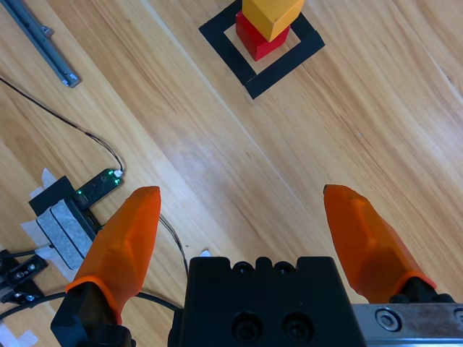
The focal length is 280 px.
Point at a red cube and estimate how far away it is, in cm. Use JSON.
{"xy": [257, 40], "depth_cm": 28.1}
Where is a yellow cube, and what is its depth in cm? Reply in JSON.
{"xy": [271, 16], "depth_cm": 24.1}
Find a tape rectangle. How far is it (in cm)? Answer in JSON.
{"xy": [271, 72], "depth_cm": 32.2}
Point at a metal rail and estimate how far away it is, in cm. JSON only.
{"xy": [43, 43], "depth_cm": 30.9}
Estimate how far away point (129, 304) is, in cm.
34.0
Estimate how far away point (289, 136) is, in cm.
32.6
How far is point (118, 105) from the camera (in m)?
0.326
